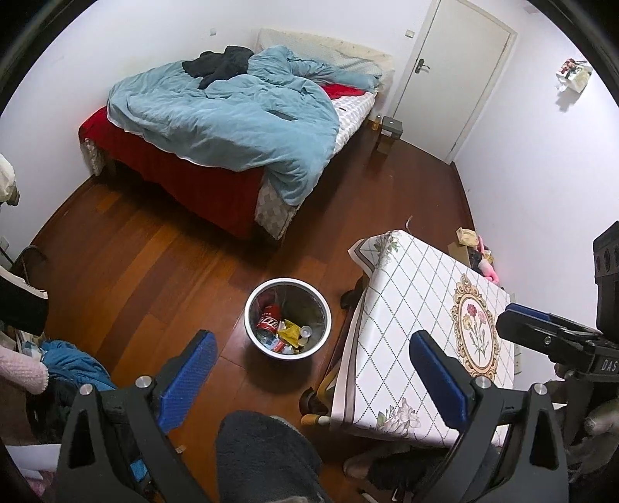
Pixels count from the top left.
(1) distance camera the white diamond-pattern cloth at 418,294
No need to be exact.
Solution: Somewhere near 0.59 m.
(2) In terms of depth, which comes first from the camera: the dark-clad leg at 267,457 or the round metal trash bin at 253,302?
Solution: Going with the dark-clad leg.
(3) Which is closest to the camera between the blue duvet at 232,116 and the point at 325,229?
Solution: I'd say the blue duvet at 232,116.
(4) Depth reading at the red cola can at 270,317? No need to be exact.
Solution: That's 0.72 m.
